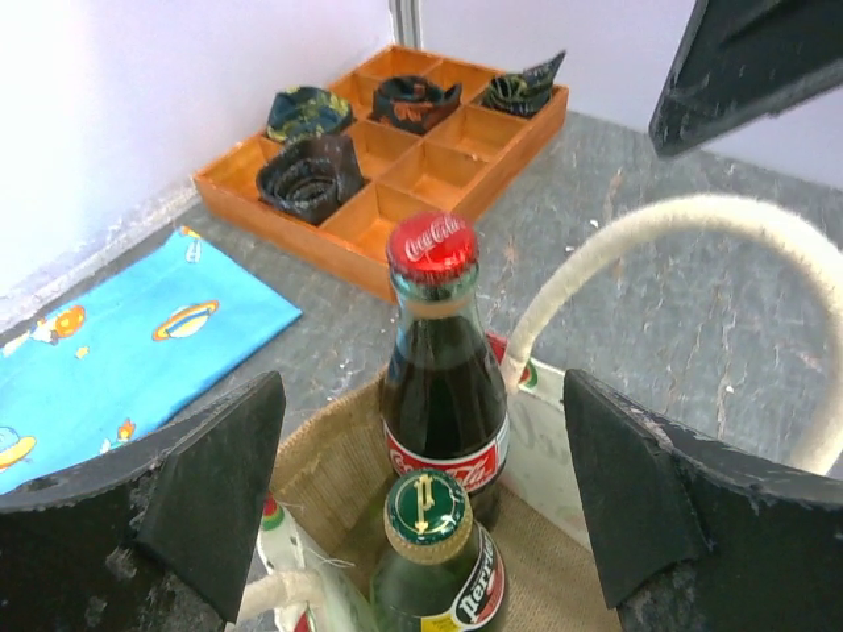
fingertips nearer the green Perrier bottle or the blue printed cloth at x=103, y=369 ... The green Perrier bottle
lateral move to align with the red cap at x=431, y=249 ... Right by 0.3 centimeters
gripper approach distance the handle at x=756, y=220 ... 2.1 centimeters
sideways offset of the handle at x=756, y=220 from fingertips ... Right by 8.6 centimeters
the burlap lateral offset from the jaws ... Left by 4.5 centimeters
remaining stroke from the fingertips to the red cap at x=431, y=249 ... 2.9 centimeters
